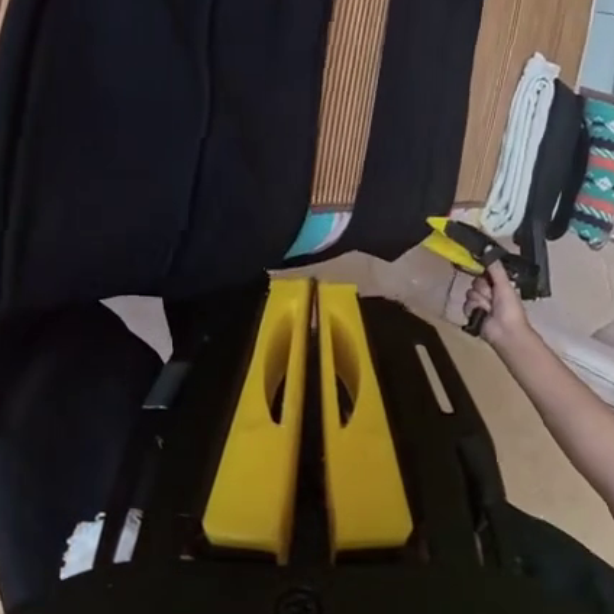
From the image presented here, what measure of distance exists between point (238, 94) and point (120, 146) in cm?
7.3

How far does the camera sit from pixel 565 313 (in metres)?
2.087

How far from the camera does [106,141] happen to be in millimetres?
171

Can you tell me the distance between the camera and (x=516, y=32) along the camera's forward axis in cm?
48.4

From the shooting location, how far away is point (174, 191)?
20.8 cm

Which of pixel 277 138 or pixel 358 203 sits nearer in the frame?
pixel 277 138

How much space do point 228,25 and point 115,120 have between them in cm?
8.1

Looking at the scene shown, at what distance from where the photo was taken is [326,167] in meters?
0.313

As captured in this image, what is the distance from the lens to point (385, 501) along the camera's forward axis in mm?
66

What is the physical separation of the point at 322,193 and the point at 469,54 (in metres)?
0.289

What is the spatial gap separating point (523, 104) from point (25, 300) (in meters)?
0.714

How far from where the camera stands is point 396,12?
0.292 m

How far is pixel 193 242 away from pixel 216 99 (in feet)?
0.276

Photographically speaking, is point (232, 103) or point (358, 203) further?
point (358, 203)

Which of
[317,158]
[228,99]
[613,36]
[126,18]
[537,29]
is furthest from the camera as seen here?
[613,36]

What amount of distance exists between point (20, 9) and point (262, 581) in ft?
0.683

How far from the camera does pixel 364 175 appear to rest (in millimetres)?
355

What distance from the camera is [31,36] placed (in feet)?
0.408

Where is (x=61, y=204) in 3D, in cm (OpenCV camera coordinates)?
(-11.8, -4.8, 17.1)

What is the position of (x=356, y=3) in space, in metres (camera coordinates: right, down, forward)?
(0.037, -0.232, 0.258)

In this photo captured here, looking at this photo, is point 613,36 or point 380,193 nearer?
point 380,193

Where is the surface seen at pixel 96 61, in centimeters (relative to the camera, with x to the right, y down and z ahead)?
(-9.6, -10.9, 14.9)

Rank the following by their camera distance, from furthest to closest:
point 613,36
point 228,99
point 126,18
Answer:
1. point 613,36
2. point 228,99
3. point 126,18
